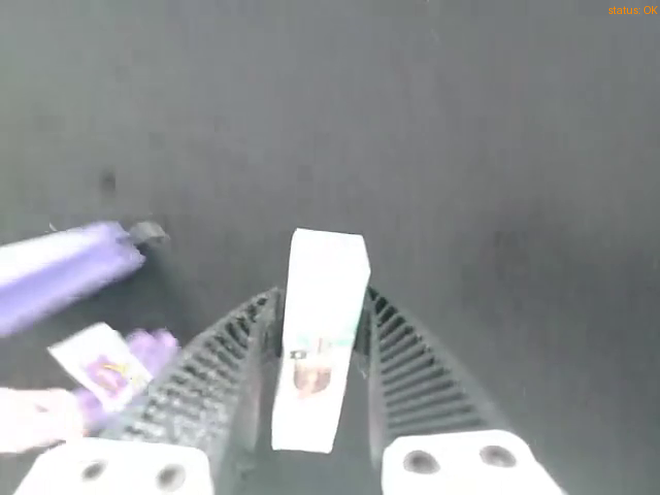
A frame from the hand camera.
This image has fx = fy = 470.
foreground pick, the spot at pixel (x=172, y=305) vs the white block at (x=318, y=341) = the white block at (x=318, y=341)
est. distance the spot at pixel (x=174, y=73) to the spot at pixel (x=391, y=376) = 0.25 m
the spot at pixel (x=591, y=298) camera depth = 0.23 m
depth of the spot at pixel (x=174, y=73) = 0.29 m
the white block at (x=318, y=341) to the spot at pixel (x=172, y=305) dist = 0.16 m
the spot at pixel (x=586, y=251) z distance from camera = 0.23 m
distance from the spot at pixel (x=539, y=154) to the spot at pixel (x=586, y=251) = 0.05 m
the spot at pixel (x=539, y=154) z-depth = 0.24 m
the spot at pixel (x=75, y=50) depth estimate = 0.30 m
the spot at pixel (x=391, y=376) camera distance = 0.10 m
